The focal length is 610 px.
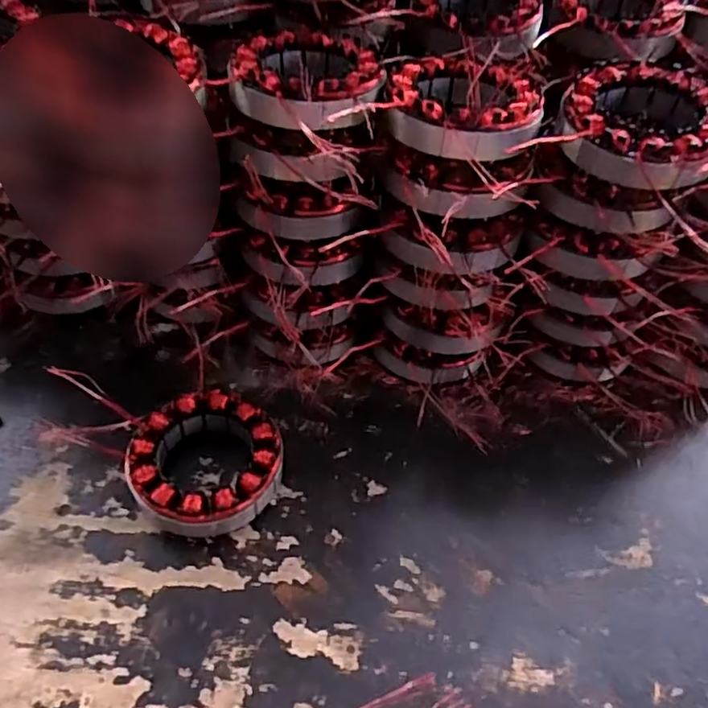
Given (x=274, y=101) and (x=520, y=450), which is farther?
(x=520, y=450)

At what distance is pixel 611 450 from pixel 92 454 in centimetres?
33.6

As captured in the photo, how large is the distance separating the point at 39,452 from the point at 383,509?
214 mm

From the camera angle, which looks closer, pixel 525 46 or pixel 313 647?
pixel 313 647

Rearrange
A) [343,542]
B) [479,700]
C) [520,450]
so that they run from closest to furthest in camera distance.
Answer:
[479,700] → [343,542] → [520,450]

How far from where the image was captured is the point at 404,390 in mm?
429

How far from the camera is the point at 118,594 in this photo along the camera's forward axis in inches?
12.81

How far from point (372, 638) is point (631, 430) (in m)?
0.226

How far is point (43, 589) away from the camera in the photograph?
323 millimetres

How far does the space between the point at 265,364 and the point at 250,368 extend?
0.011 m

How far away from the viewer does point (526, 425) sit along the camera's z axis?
41.6cm

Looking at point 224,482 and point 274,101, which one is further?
point 224,482

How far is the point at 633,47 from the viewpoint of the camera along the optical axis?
40.2 centimetres

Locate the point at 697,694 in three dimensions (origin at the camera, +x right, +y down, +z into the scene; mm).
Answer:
(177, 175, 313)

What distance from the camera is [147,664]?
303 millimetres

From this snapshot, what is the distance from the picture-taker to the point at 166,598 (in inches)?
12.83

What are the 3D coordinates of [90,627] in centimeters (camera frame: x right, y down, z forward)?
(-13.5, 14.1, 31.3)

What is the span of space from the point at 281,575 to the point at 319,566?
2.2cm

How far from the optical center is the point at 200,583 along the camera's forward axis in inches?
13.12

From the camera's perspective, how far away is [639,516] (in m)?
0.380

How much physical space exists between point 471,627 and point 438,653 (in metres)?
0.023

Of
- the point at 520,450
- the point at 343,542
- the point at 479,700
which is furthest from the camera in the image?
the point at 520,450

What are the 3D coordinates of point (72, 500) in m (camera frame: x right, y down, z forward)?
(-0.165, 0.086, 0.357)
